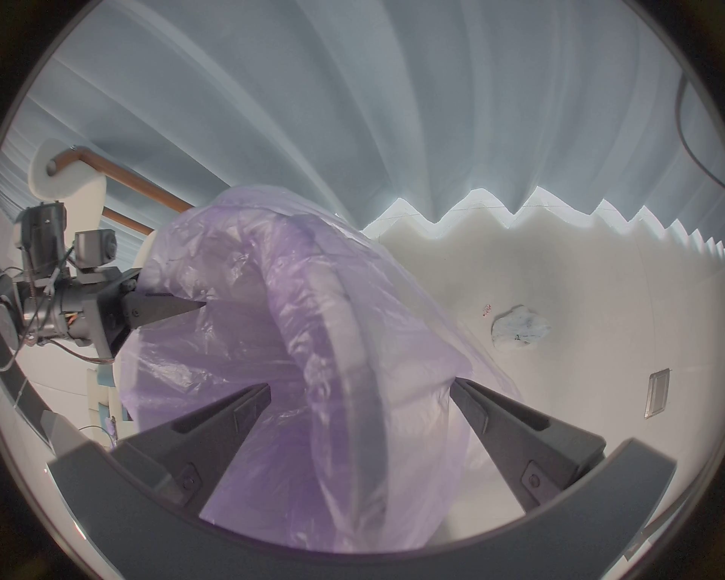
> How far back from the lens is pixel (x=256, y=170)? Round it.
36 centimetres
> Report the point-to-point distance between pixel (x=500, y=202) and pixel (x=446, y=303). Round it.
31 centimetres
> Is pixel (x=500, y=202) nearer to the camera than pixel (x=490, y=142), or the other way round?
Pixel (x=490, y=142)
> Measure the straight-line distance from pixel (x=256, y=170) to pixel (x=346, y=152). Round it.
20 centimetres
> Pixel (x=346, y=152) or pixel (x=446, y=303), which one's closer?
Pixel (x=346, y=152)
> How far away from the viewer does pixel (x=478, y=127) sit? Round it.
28 centimetres
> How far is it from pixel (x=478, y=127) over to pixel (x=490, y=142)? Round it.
4 centimetres
